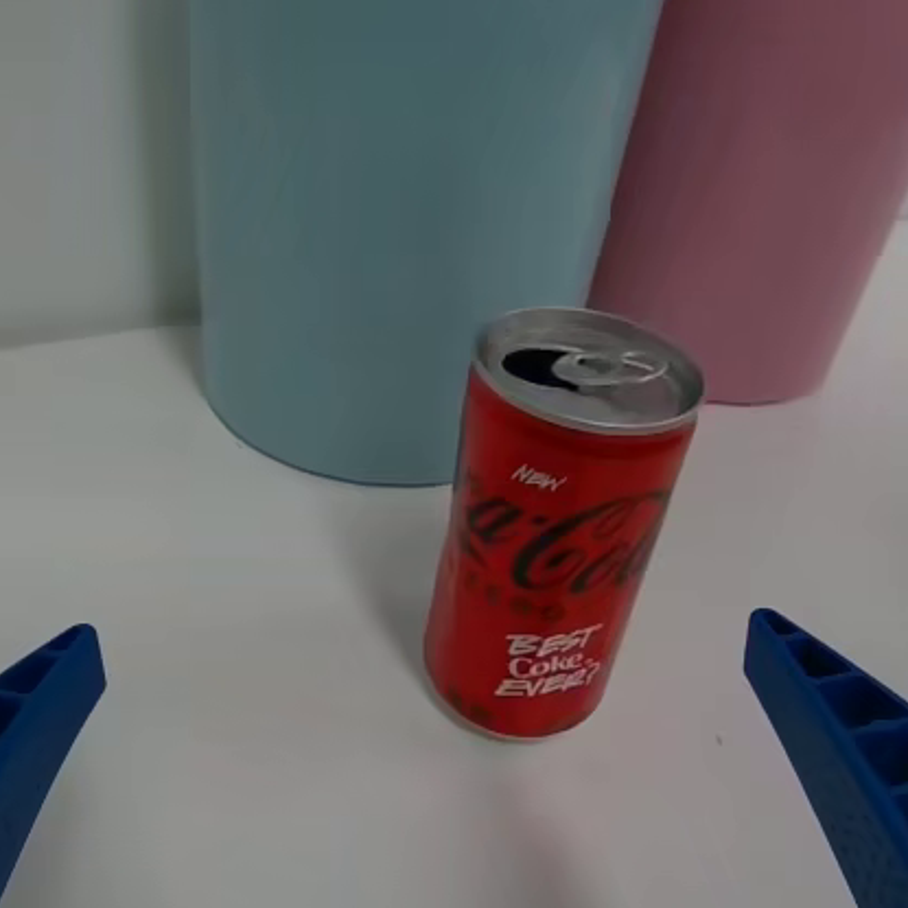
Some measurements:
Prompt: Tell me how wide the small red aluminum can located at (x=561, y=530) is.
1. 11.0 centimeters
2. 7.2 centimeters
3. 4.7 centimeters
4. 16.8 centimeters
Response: 3

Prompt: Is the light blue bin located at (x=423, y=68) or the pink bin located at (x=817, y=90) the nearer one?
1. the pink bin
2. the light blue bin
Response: 2

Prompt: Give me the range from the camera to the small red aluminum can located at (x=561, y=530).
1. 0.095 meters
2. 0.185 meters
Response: 2

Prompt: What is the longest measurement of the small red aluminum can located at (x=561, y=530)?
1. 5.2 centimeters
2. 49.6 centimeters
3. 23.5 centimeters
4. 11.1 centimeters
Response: 4

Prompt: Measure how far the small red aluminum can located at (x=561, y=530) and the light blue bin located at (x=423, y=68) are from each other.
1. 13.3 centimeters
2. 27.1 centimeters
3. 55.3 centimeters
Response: 1

